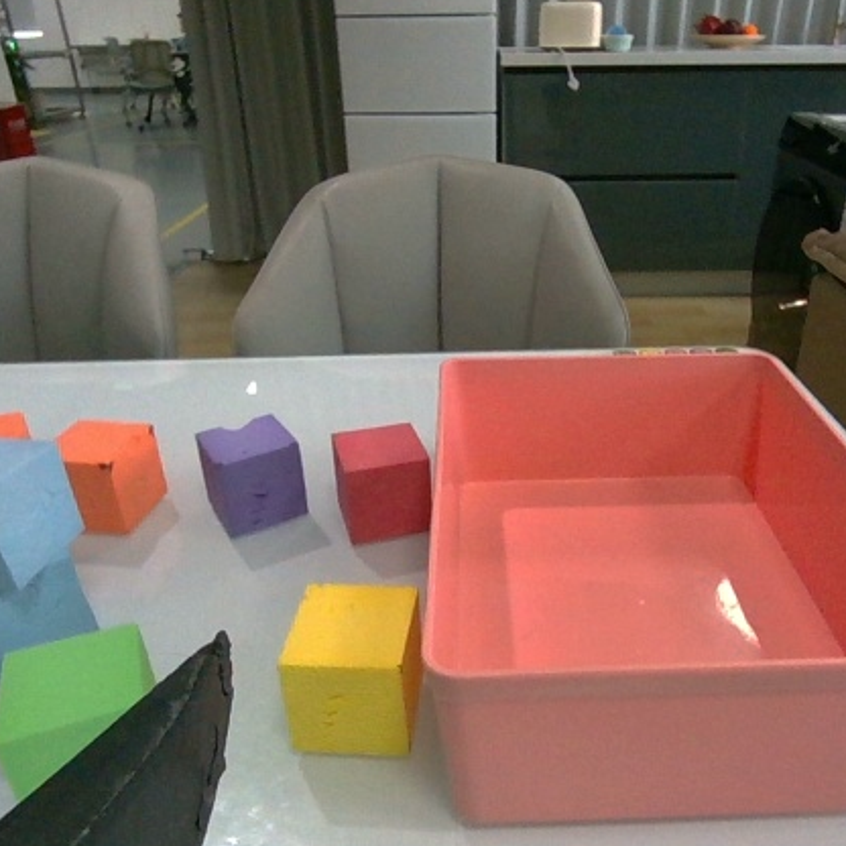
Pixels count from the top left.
**Question:** How far must the end effector travel sideways and vertically to aim directly at the yellow cube at 352,655?
a: 64 millimeters left, then 198 millimeters up b: 64 millimeters right, then 198 millimeters down c: 64 millimeters right, then 198 millimeters up d: 64 millimeters left, then 198 millimeters down
**Answer:** d

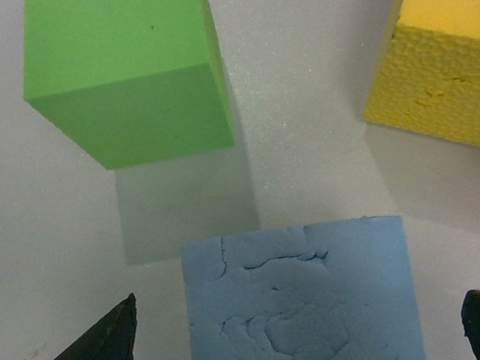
**Question:** How far must the end effector travel sideways and vertically to aim directly at the yellow cube at 471,67?
a: 66 millimeters right, then 48 millimeters down b: 66 millimeters right, then 48 millimeters up c: 66 millimeters left, then 48 millimeters up d: 66 millimeters left, then 48 millimeters down
**Answer:** b

